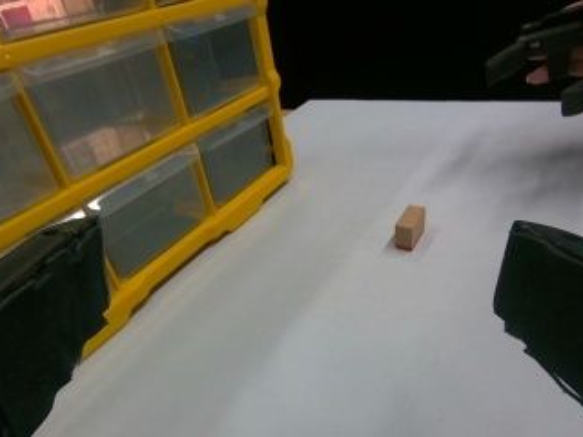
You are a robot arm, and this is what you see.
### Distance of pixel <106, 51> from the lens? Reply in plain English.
26.7 centimeters.

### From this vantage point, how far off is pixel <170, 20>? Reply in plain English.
30.8 centimeters or so.

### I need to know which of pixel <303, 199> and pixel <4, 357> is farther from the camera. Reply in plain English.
Pixel <303, 199>.

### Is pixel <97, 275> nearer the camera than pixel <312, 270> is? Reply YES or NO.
YES

